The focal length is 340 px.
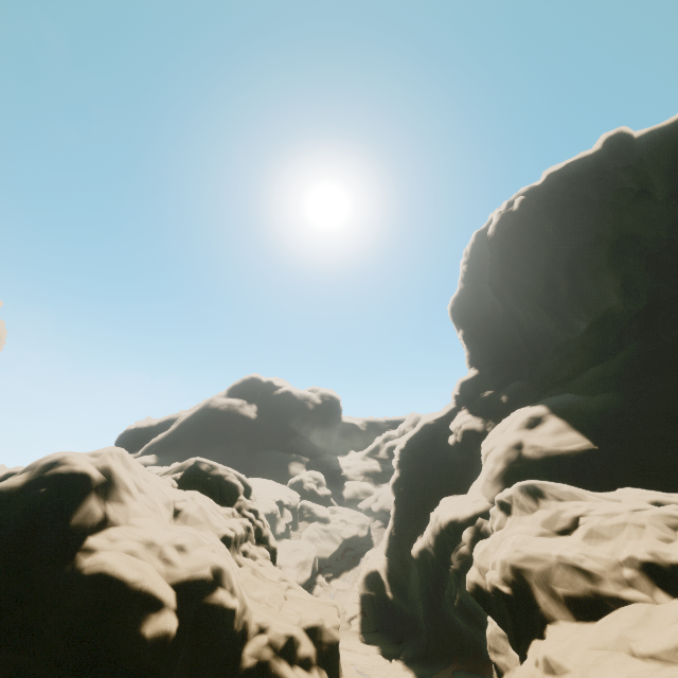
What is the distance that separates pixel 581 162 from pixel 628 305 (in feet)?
51.8

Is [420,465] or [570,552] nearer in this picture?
[570,552]

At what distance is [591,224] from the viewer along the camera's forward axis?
31484 mm

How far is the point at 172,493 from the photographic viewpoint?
1136cm

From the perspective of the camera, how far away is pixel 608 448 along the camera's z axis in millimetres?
19859

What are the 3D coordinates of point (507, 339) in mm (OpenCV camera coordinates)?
(18785, 59, 37688)

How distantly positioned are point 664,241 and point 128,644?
137ft

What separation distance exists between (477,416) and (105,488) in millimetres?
31308

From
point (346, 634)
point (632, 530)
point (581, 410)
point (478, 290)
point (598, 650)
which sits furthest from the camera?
point (478, 290)

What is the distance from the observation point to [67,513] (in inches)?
300

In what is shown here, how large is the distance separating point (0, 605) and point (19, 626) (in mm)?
642

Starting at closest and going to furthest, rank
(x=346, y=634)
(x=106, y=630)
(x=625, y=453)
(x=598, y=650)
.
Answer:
(x=106, y=630), (x=598, y=650), (x=625, y=453), (x=346, y=634)

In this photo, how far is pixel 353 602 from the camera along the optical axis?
37344 mm

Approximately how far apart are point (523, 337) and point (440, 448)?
15.1m

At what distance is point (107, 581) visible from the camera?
6.90 m

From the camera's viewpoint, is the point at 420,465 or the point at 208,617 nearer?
the point at 208,617

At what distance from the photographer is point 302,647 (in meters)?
9.78

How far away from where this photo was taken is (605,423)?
2150 cm

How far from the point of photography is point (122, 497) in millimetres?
8930

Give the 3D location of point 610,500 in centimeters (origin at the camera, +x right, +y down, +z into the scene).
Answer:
(1040, 618, 1297)

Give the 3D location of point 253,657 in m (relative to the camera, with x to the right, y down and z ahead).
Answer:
(-2.21, 8.23, 8.77)

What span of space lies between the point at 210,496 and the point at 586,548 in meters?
14.4

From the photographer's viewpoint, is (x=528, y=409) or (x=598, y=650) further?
(x=528, y=409)
